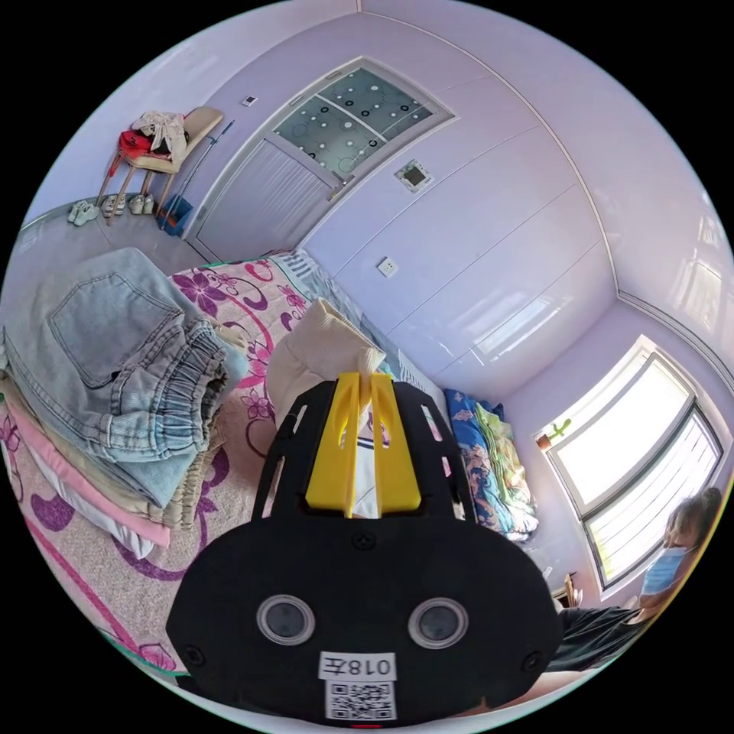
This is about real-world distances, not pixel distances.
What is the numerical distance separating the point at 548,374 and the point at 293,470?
2327mm

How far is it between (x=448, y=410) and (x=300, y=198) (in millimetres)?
1817

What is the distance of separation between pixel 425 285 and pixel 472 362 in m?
0.748

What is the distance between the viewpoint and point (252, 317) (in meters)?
0.507

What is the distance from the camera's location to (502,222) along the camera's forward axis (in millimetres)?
1079

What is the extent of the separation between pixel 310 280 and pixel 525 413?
1.974 m

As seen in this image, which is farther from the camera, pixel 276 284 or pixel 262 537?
pixel 276 284

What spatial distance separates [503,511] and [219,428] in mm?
1245

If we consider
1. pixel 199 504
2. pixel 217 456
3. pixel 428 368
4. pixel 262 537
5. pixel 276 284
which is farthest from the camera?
pixel 428 368

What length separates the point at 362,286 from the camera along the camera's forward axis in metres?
1.370

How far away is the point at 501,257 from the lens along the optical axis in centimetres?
121.2

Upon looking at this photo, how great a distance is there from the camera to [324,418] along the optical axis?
91 mm

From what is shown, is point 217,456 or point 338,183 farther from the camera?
point 338,183

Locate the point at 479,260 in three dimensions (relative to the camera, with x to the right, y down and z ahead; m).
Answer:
(0.757, -0.777, 1.243)

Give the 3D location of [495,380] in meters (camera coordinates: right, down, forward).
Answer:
(1.133, 0.059, 1.747)

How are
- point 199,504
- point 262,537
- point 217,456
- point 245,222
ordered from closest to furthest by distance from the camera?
point 262,537 → point 199,504 → point 217,456 → point 245,222

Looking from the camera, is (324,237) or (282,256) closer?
(282,256)

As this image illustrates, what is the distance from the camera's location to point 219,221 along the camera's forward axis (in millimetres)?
1088

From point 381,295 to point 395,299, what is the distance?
9.8cm

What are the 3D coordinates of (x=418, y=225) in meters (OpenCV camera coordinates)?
(0.311, -0.939, 1.152)

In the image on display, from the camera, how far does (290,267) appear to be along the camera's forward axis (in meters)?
0.896

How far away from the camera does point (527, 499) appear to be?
1.023 metres

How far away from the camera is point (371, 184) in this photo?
3.354ft
